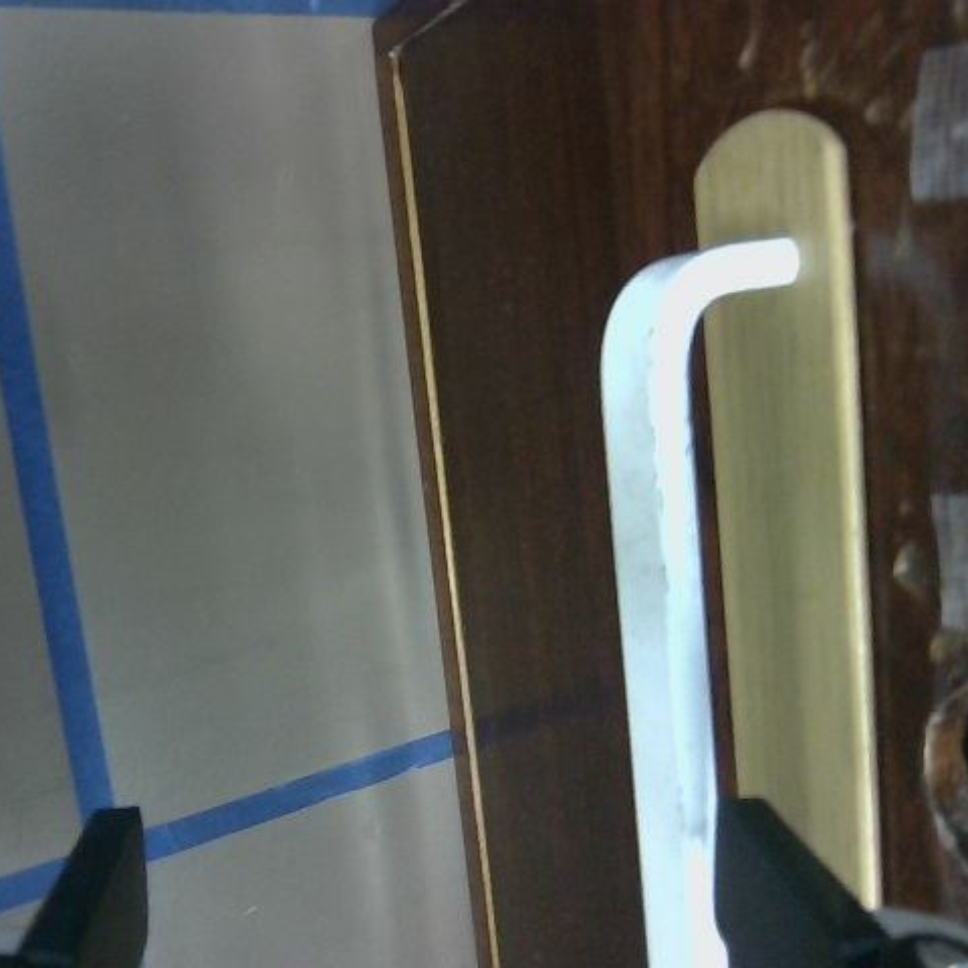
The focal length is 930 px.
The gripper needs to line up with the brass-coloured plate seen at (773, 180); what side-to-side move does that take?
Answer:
Should be 56 mm to the right.
